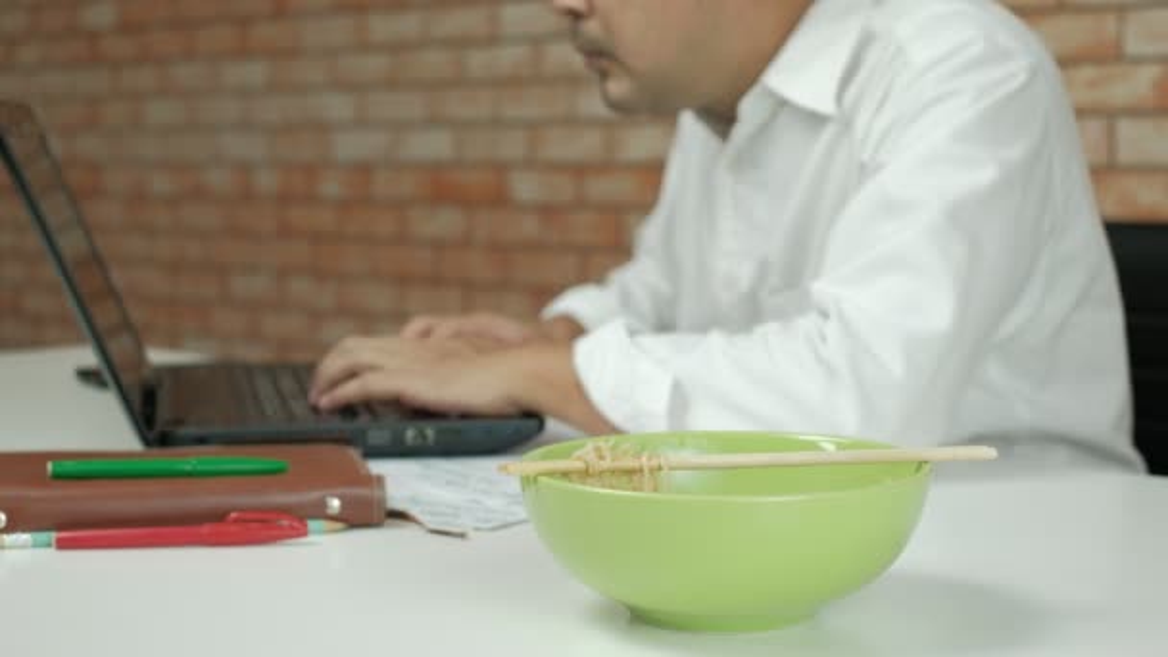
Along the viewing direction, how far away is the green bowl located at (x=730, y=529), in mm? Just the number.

1053

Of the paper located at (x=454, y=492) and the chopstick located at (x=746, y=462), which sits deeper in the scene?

paper

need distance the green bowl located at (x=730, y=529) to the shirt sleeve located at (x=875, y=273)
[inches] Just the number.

20.0

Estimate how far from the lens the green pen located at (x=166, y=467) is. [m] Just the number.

1.291

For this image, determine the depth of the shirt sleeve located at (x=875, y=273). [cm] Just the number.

153.3

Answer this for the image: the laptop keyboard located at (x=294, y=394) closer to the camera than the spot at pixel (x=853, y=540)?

no

